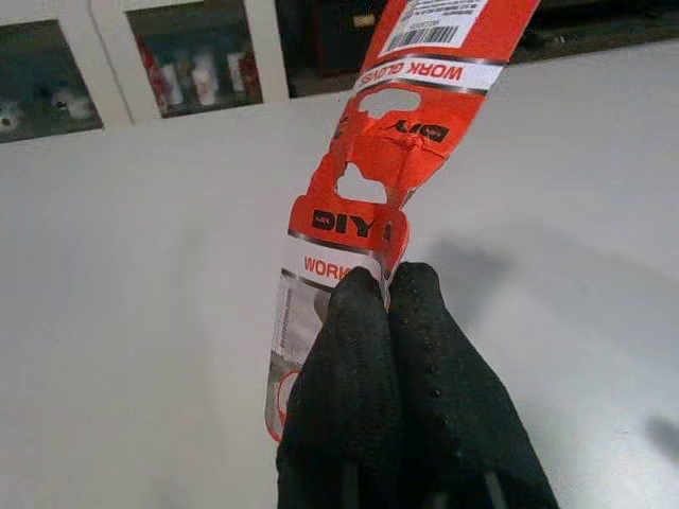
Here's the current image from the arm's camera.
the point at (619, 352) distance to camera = 0.239 m
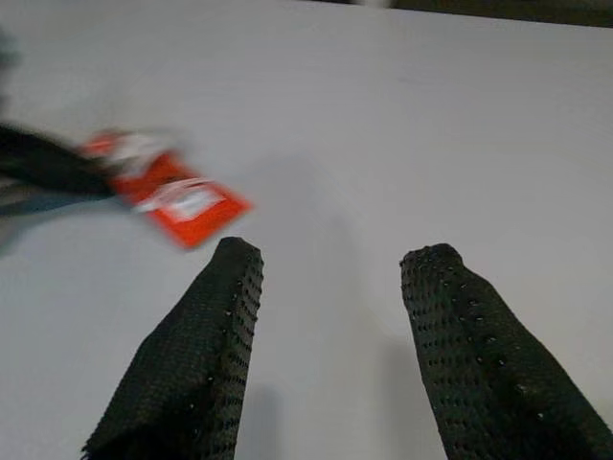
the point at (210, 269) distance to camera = 0.078 m
